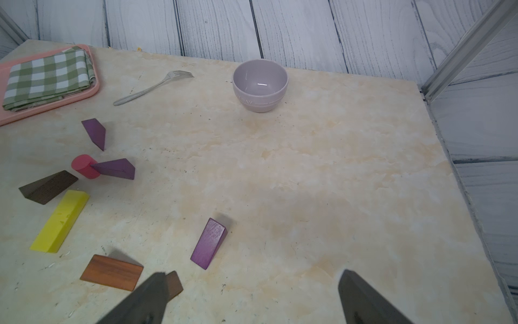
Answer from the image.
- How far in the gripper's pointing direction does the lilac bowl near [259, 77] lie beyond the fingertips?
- 38.3 cm
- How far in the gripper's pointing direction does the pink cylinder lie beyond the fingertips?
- 21.3 cm
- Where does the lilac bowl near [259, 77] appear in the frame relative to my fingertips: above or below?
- Above
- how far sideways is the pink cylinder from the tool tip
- Left 29.4 cm
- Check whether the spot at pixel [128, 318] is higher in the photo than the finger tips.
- No
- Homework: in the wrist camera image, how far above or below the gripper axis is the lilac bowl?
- Up 8.4 cm
